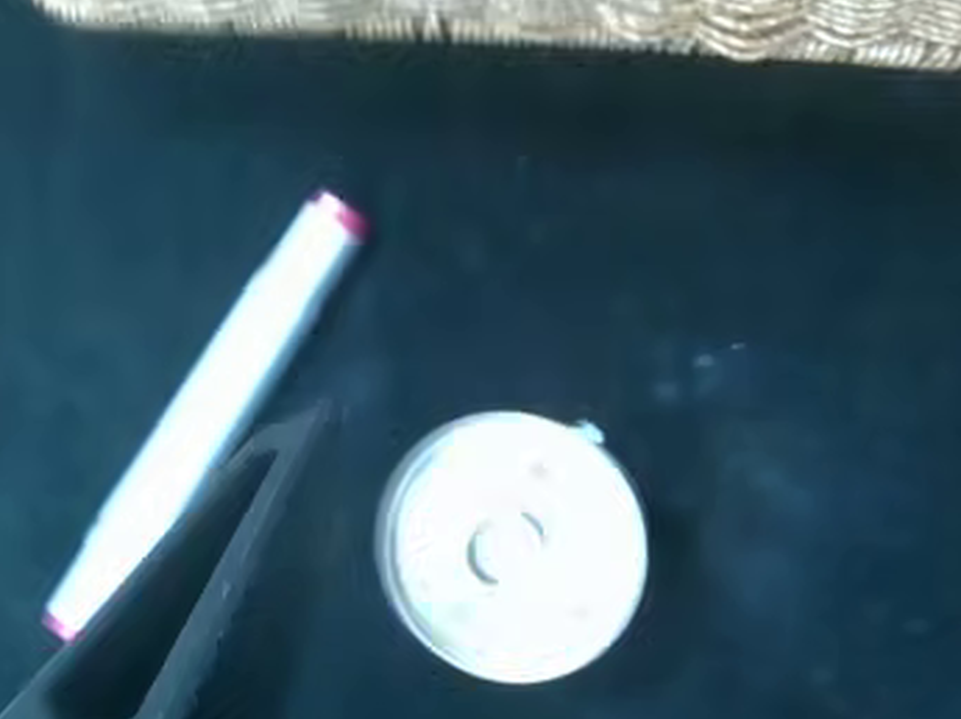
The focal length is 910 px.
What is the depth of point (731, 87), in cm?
23.9
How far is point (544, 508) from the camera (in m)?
0.222
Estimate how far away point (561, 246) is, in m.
0.249
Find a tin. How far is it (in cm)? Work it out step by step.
Position in the image: (513, 544)
Edges: (377, 547), (647, 547)
Span in the image = 647 - 377 = 270 px
Actual span ≈ 6.8 cm
Depth = focal length * actual span / span in the image = 910 * 6.8 / 270 = 22.9 cm
